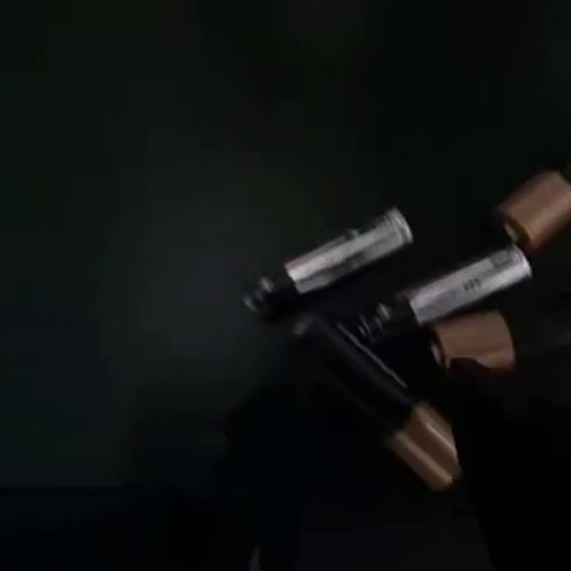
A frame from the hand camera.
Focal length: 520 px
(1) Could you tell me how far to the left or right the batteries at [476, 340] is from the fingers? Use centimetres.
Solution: 2.4 centimetres right
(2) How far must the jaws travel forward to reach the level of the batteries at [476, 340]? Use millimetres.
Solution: 14 millimetres
